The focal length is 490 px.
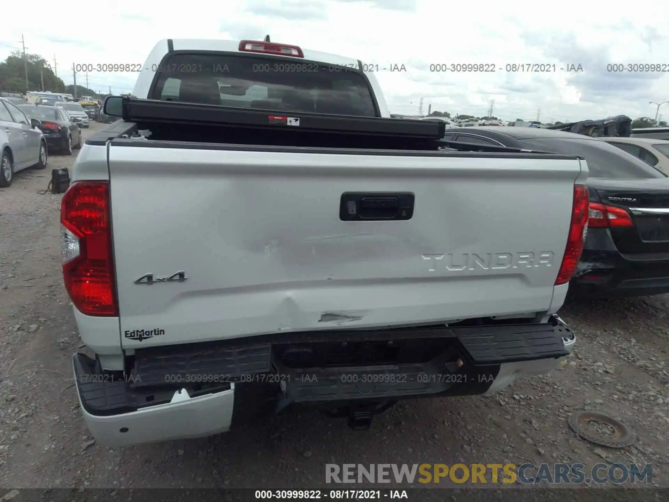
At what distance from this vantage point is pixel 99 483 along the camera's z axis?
8.05 feet

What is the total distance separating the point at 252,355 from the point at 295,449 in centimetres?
104

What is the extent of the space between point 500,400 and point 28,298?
4.19m

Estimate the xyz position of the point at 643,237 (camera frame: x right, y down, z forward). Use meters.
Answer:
(2.62, -0.11, 4.18)

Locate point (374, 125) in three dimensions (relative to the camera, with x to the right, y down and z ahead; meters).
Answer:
(0.24, -0.75, 2.95)

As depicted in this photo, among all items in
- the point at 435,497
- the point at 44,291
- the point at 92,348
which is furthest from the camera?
the point at 44,291

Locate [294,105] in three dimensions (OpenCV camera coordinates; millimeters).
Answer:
(-325, -1177, 3980)

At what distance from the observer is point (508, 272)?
7.64ft

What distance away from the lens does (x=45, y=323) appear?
411 centimetres

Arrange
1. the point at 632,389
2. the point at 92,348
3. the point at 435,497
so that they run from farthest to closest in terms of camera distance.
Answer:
the point at 632,389 → the point at 435,497 → the point at 92,348

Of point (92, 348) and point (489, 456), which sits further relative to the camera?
point (489, 456)

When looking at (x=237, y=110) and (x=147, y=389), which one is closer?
(x=147, y=389)

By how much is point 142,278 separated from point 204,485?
1.26 m

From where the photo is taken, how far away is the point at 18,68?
77875 millimetres

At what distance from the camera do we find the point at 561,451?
289 centimetres

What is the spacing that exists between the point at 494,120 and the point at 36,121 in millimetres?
28906

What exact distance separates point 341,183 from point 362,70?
2.82 m

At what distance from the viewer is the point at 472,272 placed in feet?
7.45

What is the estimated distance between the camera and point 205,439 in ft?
9.27

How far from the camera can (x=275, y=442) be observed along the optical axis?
283 centimetres

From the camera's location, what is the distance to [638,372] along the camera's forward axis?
387 centimetres

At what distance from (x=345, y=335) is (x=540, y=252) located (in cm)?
101
